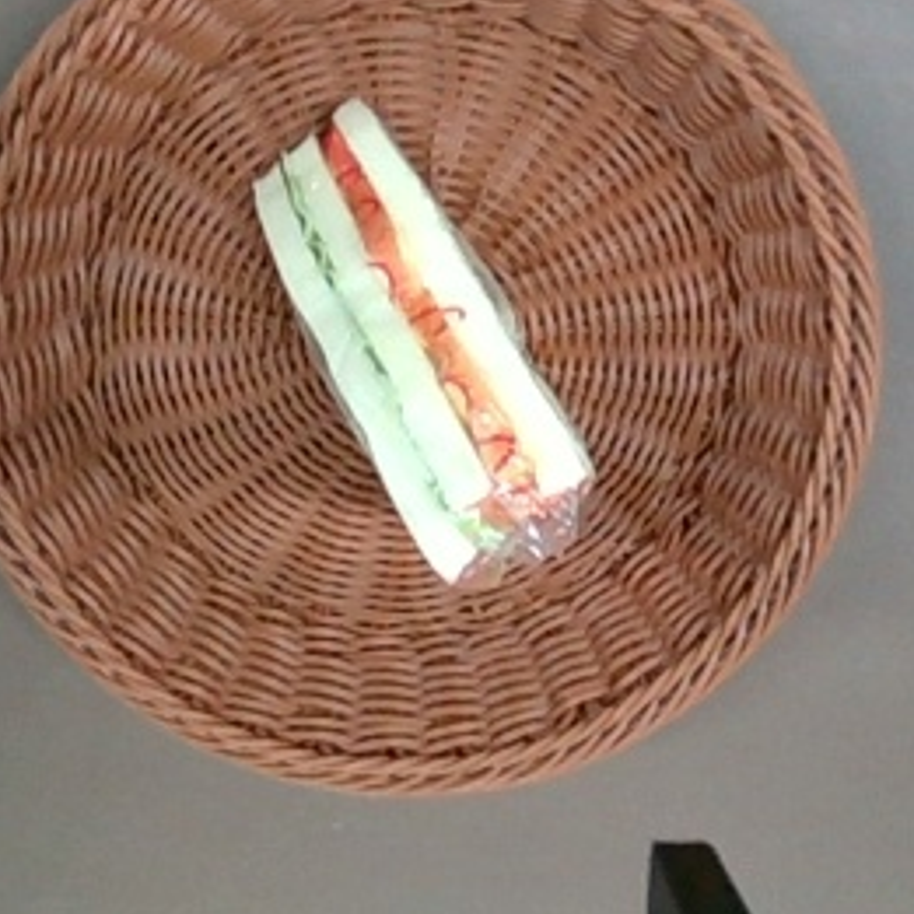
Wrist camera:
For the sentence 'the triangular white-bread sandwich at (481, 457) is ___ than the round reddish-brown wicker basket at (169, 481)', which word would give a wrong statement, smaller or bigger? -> bigger
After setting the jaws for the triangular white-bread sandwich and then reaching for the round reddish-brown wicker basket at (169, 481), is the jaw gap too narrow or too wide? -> too narrow
